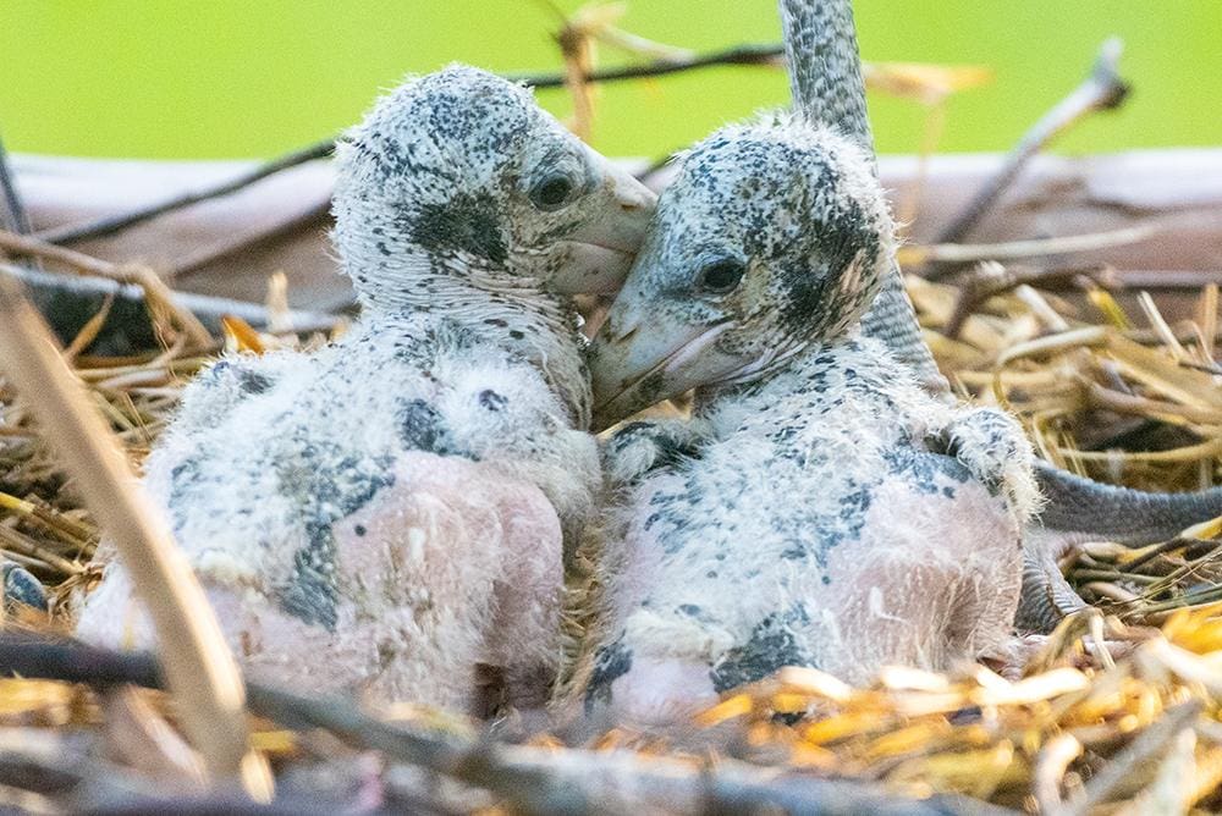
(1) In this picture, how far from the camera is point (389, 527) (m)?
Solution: 0.504 m
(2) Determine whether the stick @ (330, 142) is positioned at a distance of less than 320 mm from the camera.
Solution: no
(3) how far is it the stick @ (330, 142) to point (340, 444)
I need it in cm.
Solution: 25.7 cm
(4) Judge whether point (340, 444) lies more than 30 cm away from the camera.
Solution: yes
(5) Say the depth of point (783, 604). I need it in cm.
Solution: 51.2 cm
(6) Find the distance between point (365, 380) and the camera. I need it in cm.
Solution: 53.1 cm
